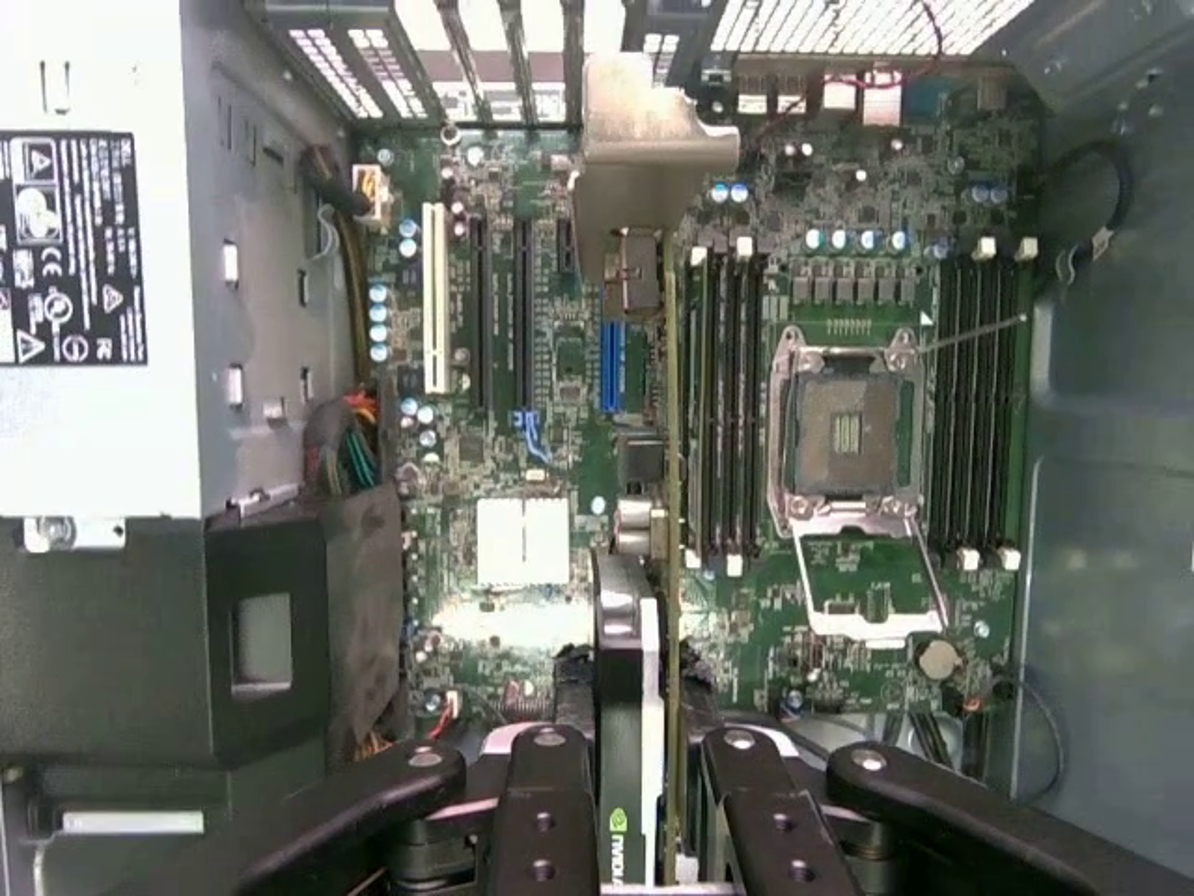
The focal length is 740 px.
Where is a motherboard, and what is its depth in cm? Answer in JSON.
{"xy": [851, 271], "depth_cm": 35.2}
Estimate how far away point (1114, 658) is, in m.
0.30
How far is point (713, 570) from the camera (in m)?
0.35
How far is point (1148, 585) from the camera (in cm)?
28.5
